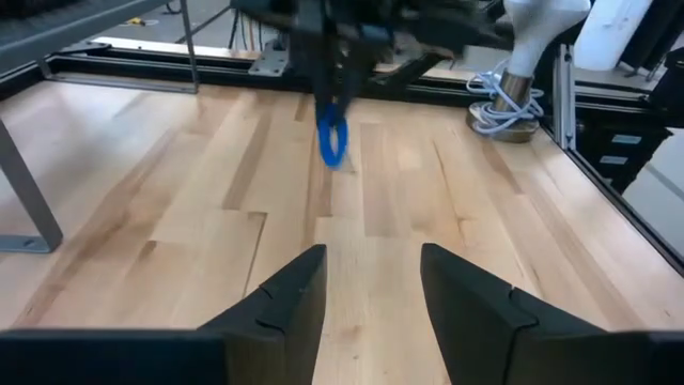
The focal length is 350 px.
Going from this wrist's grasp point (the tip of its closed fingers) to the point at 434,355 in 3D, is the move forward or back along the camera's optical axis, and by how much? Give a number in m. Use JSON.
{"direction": "forward", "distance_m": 0.107}

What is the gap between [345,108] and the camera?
0.940 feet

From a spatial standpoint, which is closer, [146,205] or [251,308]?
[251,308]

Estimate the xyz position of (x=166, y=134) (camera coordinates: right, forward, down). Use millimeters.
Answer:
(-206, 396, -71)

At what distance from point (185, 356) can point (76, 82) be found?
0.597 metres

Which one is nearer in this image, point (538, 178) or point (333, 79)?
point (333, 79)

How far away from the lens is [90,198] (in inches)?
11.92

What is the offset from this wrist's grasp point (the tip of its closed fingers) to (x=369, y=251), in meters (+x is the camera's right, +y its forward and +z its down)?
(0.010, 0.173, 0.026)

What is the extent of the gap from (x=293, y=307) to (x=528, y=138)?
18.85 inches

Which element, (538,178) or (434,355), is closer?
(434,355)

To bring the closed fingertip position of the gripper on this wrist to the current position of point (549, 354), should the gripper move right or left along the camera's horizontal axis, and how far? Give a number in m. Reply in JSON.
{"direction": "right", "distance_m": 0.021}

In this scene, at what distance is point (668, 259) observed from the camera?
0.304 metres

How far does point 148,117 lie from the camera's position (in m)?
0.424

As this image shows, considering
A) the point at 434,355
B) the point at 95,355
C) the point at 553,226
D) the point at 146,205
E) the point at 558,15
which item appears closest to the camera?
the point at 95,355

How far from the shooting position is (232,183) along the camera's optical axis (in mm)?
337

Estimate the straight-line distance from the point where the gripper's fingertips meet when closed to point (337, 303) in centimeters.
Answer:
14.3

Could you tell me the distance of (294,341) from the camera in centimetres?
6.4

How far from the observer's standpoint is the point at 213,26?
3561 mm

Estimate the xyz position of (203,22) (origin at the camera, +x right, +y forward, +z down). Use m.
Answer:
(-1.481, 3.598, -1.811)

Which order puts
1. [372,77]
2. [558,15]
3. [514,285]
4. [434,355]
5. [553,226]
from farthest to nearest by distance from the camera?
[372,77], [558,15], [553,226], [514,285], [434,355]

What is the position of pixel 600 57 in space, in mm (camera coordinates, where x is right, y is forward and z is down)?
(2482, 3331, -1350)

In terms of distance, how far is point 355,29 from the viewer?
254 mm

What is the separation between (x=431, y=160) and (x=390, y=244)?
5.96 inches

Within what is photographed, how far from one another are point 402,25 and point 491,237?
19.3 centimetres

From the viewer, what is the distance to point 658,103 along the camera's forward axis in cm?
55.1

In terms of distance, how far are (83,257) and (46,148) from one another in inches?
7.14

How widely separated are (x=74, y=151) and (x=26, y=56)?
170 millimetres
